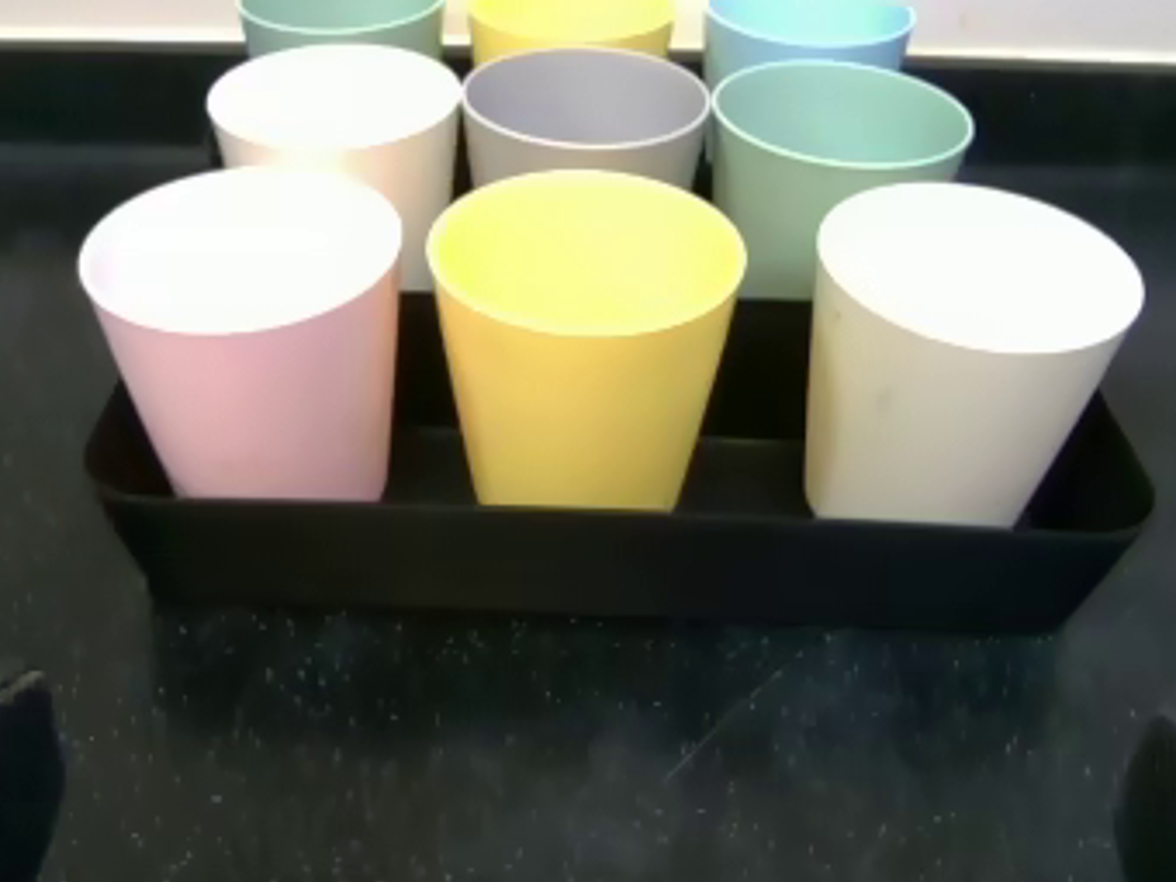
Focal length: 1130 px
What would you say the width of the pink cup @ x=236, y=264 is (mm)? A rough figure will do. Digits only.
Answer: 65
In the actual world, the black tray @ x=731, y=558 is how far from the yellow cup @ x=582, y=257 (mm)? A rough figure will do. Digits only.
Answer: 91
